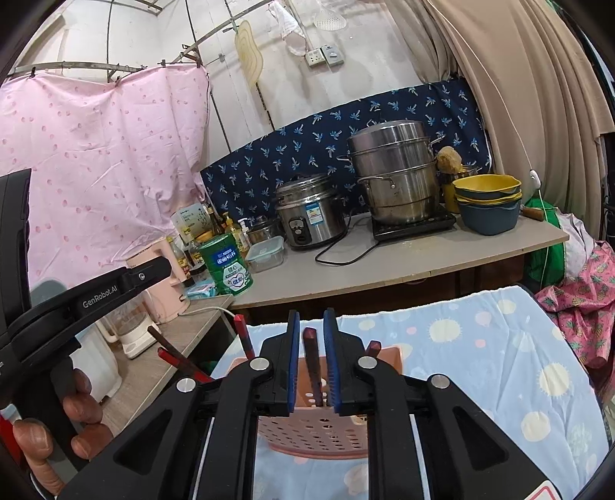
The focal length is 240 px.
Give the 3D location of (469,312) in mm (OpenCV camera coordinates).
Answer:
(310, 104, 376)

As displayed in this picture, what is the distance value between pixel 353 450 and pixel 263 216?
1124 millimetres

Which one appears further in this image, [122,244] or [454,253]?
[122,244]

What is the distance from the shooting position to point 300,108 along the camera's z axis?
3.377ft

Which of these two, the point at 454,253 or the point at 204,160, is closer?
the point at 454,253

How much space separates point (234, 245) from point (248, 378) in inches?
28.15

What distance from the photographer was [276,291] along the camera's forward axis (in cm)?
69.0

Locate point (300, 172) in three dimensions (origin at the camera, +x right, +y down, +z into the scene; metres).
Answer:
(-0.041, -0.404, 1.072)

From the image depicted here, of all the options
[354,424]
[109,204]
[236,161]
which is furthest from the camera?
[236,161]

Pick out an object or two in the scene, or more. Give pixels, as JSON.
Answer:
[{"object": "dark red chopstick", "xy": [312, 358]}]

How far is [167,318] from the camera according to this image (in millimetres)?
648

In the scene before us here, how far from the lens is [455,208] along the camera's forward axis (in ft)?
2.511

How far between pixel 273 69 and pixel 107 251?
1.155 meters

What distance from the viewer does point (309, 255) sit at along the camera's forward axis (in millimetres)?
861

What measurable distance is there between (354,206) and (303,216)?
0.359m

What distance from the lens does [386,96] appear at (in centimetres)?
82.5

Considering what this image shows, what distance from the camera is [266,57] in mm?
923

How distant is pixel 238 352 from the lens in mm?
485
